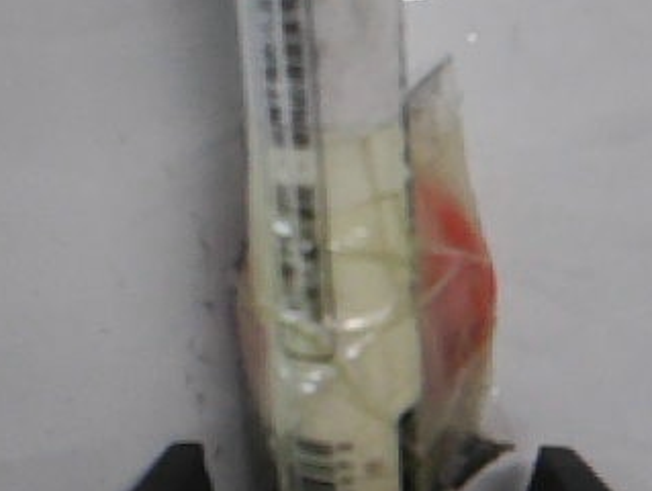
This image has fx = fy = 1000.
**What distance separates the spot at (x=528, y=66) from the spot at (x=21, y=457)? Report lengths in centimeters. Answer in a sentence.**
The estimated distance from the spot at (x=21, y=457) to the spot at (x=528, y=66) is 7.4 cm.

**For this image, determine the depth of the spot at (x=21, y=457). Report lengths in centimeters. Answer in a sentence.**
The distance from the camera to the spot at (x=21, y=457) is 11.8 cm.

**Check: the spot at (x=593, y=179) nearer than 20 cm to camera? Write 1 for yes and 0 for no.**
1

